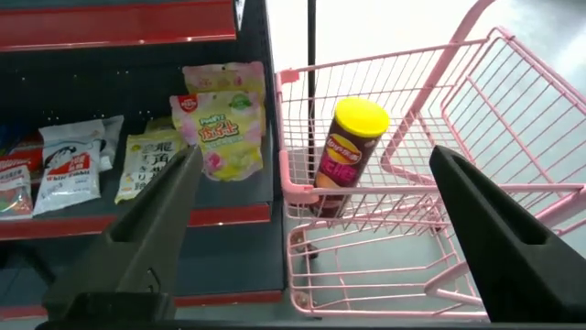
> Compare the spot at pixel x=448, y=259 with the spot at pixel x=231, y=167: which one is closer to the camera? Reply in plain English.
The spot at pixel x=231, y=167 is closer.
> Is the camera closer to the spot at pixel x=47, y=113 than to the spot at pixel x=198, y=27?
no
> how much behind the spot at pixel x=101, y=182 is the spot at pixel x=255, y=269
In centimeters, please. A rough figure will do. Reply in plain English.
Just about 27 cm.
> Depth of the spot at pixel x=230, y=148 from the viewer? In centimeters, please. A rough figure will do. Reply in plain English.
Its depth is about 62 cm.
